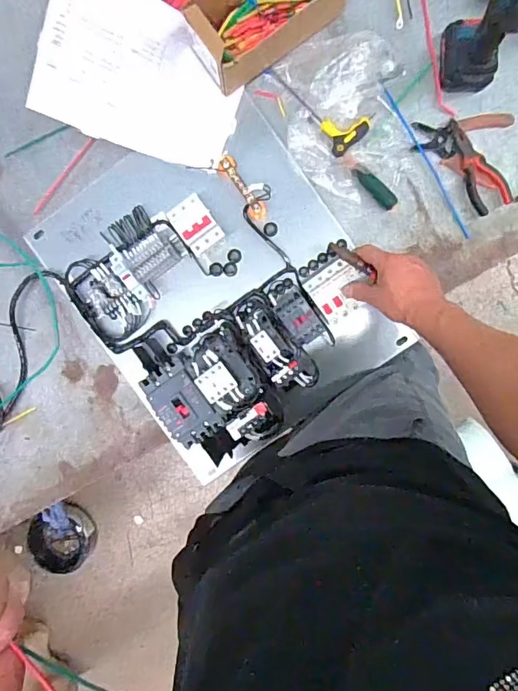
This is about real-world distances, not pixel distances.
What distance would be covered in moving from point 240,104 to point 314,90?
116 mm

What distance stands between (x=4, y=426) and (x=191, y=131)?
572 mm

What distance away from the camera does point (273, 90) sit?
73.4 centimetres

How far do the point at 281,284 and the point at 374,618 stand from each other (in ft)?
1.725

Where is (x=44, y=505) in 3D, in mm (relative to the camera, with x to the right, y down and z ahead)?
(-369, 275, 816)

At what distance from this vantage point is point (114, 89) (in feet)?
2.336

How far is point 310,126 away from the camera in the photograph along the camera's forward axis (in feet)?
2.350

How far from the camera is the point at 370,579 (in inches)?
12.37

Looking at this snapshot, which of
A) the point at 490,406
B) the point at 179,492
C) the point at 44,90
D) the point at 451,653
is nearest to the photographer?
the point at 451,653

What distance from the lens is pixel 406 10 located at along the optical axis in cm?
70.8

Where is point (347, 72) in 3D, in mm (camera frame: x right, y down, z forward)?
(127, -392, 680)

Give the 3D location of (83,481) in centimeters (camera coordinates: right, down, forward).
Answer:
(-30.0, 23.2, 81.0)

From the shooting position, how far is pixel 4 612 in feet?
1.244

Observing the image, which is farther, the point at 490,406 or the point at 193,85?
the point at 193,85

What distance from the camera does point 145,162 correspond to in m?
0.738

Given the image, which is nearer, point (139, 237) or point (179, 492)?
point (139, 237)

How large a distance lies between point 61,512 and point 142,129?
694 mm

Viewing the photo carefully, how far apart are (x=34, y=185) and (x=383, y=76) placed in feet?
1.866

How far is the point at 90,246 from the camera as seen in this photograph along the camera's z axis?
0.746 metres

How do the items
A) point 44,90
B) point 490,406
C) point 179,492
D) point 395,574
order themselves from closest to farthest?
point 395,574 < point 490,406 < point 44,90 < point 179,492

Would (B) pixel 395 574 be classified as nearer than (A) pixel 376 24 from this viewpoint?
Yes

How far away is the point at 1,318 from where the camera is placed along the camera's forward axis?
0.782 meters

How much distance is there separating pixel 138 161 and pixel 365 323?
435 mm
